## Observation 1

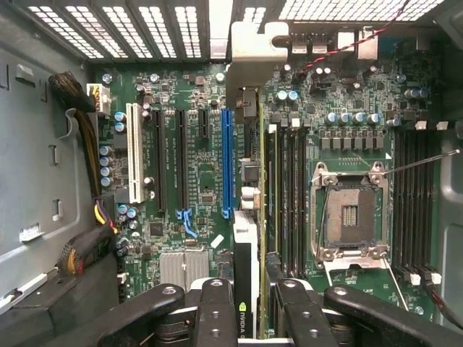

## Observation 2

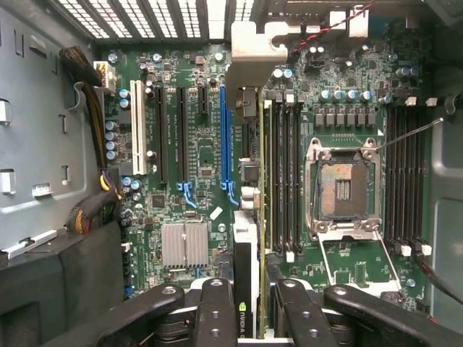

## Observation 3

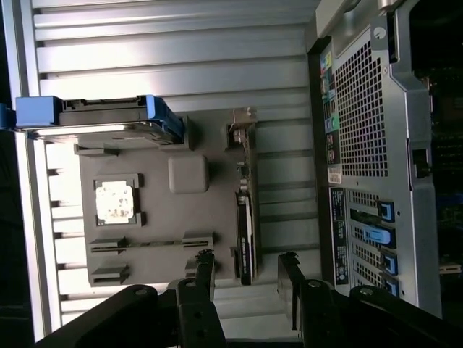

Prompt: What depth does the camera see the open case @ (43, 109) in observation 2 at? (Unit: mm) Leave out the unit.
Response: 190

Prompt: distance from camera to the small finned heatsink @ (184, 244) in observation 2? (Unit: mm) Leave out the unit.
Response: 277

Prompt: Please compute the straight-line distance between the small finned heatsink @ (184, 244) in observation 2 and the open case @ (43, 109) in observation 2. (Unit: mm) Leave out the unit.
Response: 163

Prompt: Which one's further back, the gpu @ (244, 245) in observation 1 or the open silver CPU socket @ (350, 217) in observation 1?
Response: open silver CPU socket

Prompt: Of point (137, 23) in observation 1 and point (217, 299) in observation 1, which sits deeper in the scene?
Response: point (137, 23) in observation 1

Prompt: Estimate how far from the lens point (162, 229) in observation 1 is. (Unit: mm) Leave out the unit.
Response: 262

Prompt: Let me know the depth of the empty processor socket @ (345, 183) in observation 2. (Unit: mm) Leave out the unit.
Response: 283

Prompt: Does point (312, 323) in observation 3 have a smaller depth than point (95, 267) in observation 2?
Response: yes

